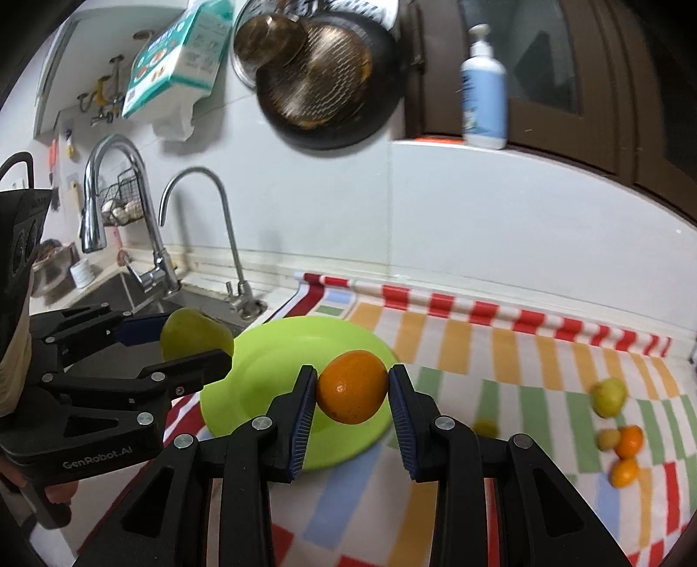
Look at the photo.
<question>Which of the orange @ 352,386 and the spot at 572,284 is at the front, depth-wise?</question>
<answer>the orange @ 352,386</answer>
<question>Of the spot at 400,465 and the spot at 290,87, is the latter farther from the camera? (yes/no)</question>
<answer>yes</answer>
<question>Give me the depth of the spot at 567,381. I need it in cm.</question>
<answer>~25.3 cm</answer>
